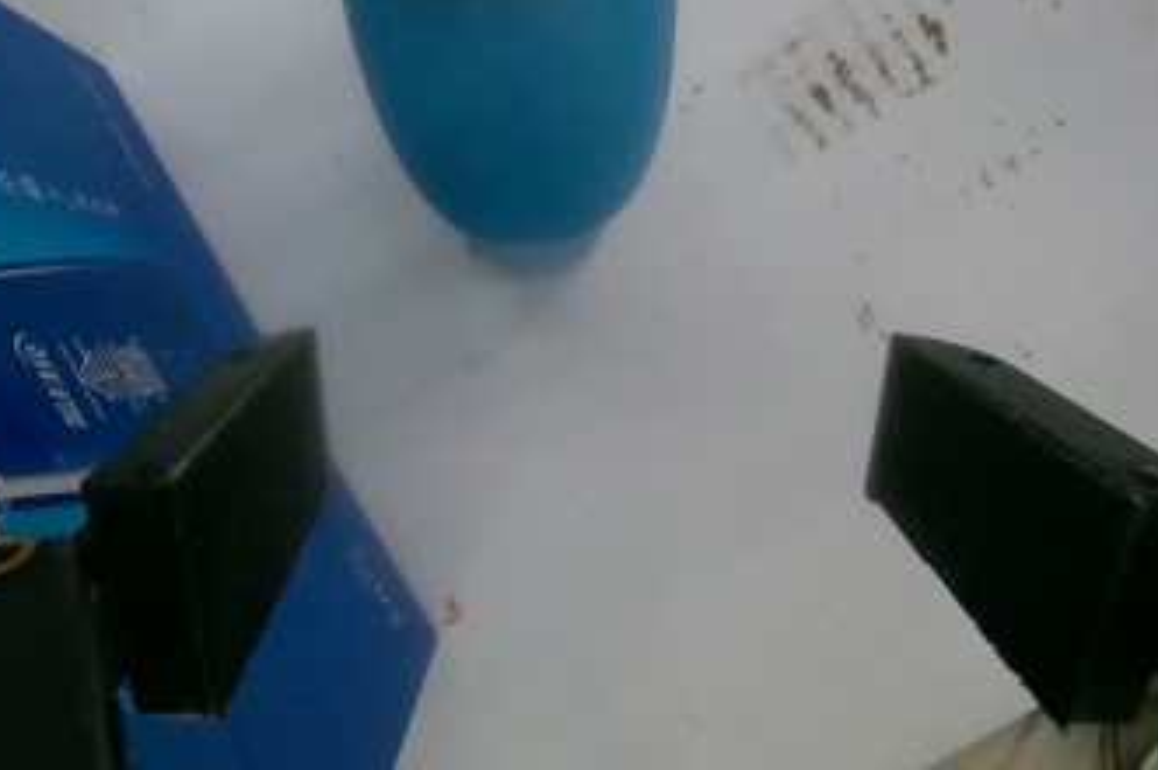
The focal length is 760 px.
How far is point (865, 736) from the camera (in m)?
0.286
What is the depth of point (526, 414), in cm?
28.0
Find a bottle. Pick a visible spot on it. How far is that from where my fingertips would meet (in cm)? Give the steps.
Where the fingertips would meet: pixel (590, 400), depth ≈ 11.4 cm
Bottle: pixel (512, 78), depth ≈ 10.6 cm
Forward = object depth - fingertip depth = 10.6 - 11.4 = -0.8 cm
Right of the fingertips ≈ -1.1 cm
Down from the fingertips ≈ -4.5 cm
Distance = sqrt(forward^2 + right^2 + down^2) = sqrt((-0.8)^2 + (-1.1)^2 + (-4.5)^2) = 4.7 cm
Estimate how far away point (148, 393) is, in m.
0.182
